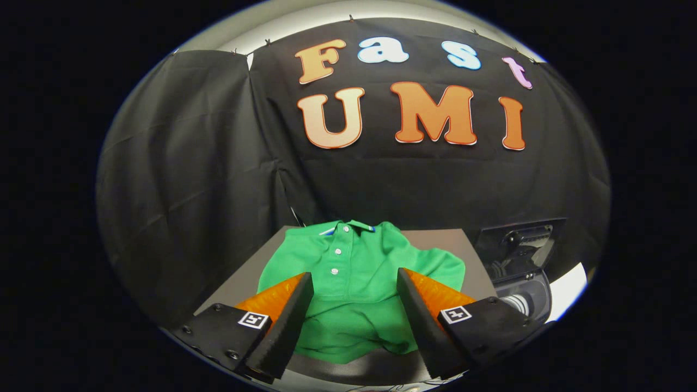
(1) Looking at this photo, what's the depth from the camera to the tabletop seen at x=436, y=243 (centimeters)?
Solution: Approximately 30 cm
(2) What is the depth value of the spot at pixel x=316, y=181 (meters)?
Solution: Approximately 0.98 m
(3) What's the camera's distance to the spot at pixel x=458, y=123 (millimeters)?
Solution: Approximately 630 mm
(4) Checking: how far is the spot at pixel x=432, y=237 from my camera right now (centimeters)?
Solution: Approximately 32 cm
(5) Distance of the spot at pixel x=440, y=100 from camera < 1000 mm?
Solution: Yes
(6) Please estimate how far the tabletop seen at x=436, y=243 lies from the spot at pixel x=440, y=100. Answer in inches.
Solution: Approximately 28 in
